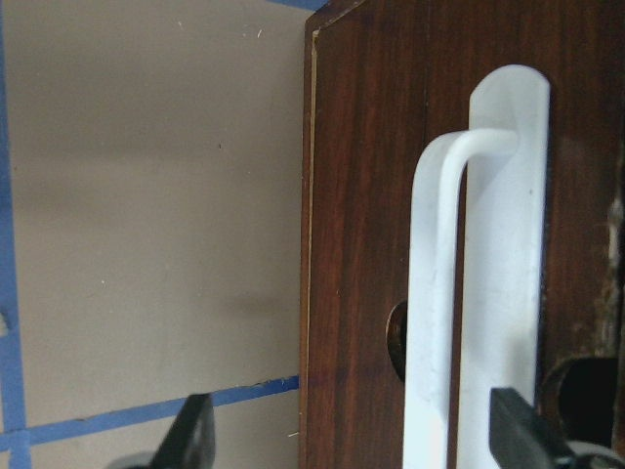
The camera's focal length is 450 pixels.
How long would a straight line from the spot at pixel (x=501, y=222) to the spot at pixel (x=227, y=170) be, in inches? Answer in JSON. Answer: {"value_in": 6.8}
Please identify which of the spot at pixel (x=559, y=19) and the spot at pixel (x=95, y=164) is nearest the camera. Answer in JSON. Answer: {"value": "spot at pixel (x=559, y=19)"}
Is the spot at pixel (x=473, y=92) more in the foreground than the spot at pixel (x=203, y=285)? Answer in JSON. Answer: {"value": true}
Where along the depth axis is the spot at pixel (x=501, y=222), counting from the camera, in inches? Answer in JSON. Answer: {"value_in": 5.7}
